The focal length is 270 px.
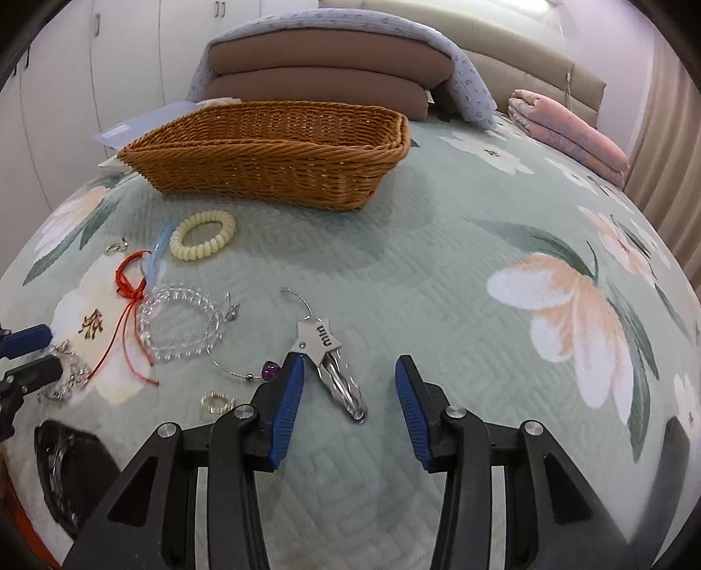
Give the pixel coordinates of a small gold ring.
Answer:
(215, 401)

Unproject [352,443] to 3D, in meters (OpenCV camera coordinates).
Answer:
(0.001, 0.066, 0.106)

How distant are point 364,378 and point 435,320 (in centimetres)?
5.6

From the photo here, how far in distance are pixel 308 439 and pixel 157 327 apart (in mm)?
112

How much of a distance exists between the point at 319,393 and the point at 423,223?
0.538 ft

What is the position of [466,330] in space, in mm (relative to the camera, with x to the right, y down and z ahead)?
(70, 23, 149)

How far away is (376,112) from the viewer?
0.890ft

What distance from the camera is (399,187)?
0.26 metres

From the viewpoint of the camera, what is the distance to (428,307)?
15.9 cm

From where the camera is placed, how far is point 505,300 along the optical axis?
0.17 m

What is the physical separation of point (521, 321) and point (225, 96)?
2.596 ft

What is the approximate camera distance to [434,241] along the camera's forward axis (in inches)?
7.98

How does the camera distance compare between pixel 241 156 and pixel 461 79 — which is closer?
pixel 241 156

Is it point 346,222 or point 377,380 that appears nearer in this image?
point 377,380

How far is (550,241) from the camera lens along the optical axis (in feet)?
0.76

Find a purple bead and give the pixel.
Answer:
[270,371]

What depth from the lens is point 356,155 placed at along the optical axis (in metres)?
0.15

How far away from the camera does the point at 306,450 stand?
10.2 centimetres

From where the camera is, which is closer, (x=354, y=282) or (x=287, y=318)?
(x=287, y=318)

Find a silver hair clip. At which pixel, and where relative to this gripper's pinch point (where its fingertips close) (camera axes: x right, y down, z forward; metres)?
(338,377), offset (-0.006, 0.003, -0.009)
